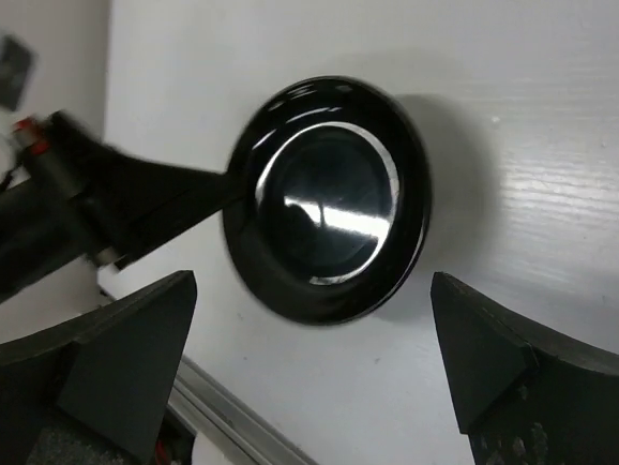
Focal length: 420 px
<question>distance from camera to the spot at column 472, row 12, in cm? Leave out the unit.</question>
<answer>24.3</answer>
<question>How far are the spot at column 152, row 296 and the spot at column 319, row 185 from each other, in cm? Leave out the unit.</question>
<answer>16.8</answer>
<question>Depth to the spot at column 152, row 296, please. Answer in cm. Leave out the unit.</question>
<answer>11.8</answer>
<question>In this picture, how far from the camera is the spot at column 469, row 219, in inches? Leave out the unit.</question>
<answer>9.7</answer>
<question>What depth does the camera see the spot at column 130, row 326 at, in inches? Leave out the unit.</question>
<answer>4.1</answer>
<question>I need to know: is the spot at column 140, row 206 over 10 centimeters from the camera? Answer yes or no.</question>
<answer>yes</answer>
